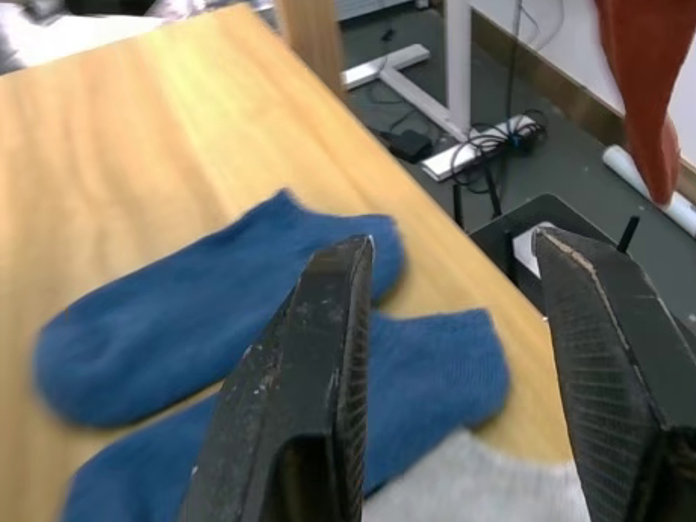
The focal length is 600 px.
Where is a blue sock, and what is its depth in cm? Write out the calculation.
Pixel: (167, 329)
Edges: (42, 396), (382, 216)
Size in pixels = √((382 - 42)² + (396 - 216)²) = 385 px
Real size ≈ 18.3 cm
Depth = focal length × real size / size in pixels = 600 × 18.3 / 385 = 28.5 cm
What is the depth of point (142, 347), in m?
0.281
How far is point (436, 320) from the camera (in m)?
0.281
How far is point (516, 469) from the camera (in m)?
0.237
